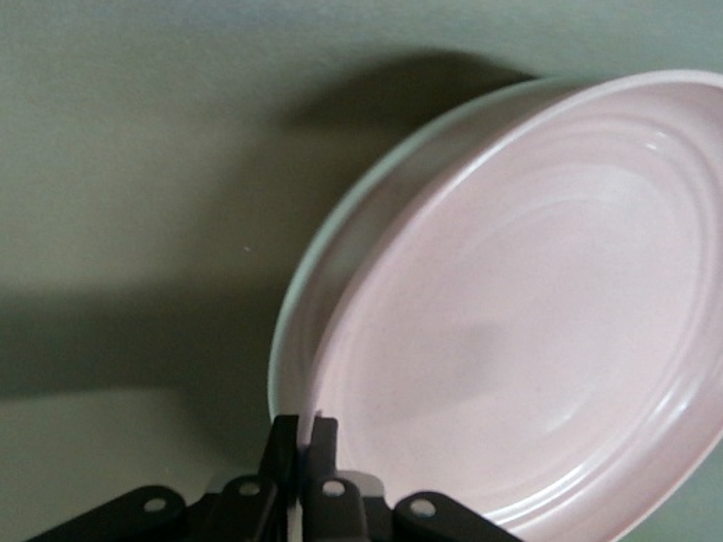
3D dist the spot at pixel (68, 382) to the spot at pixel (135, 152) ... 8 cm.
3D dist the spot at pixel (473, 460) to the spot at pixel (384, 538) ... 10 cm.
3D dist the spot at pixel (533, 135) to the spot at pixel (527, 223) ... 3 cm.
